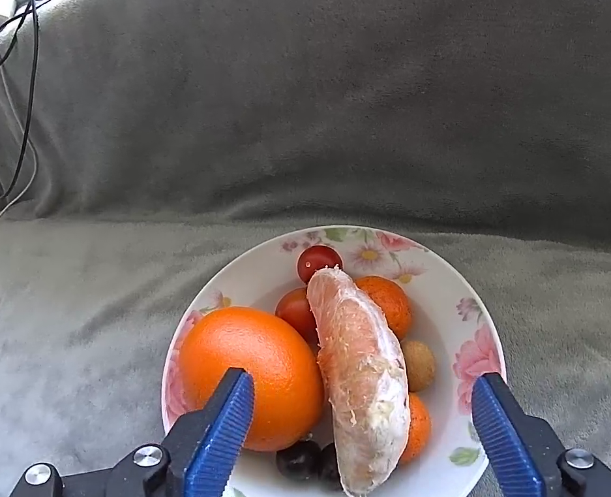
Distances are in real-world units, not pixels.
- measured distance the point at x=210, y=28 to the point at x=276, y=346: 17.6 cm.
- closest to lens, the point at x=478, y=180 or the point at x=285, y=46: The point at x=285, y=46.
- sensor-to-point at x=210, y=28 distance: 20.2 cm.
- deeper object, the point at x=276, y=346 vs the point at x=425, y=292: The point at x=425, y=292.
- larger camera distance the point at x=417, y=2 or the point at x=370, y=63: The point at x=370, y=63.
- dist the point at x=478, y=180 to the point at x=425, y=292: 8.3 cm.
